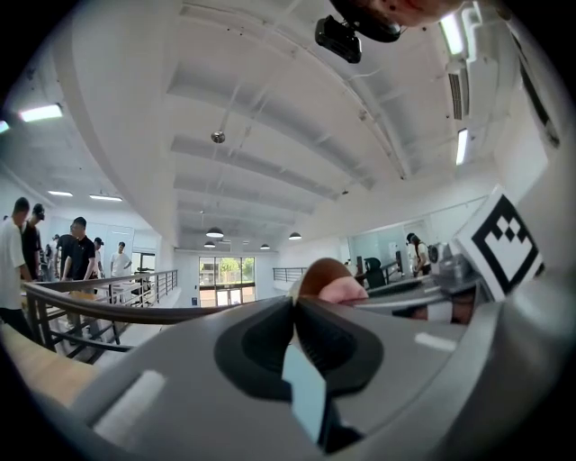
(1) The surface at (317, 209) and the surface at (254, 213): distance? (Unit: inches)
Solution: ~120.6 inches.
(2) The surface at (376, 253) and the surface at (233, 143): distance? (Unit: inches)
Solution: ~275.1 inches.
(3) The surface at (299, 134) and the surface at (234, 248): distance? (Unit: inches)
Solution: ~244.8 inches.
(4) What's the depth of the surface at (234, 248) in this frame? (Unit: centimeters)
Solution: ~692.0 centimeters.
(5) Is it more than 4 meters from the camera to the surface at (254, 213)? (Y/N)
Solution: Y.
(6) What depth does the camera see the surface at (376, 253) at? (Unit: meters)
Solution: ~5.857 meters.
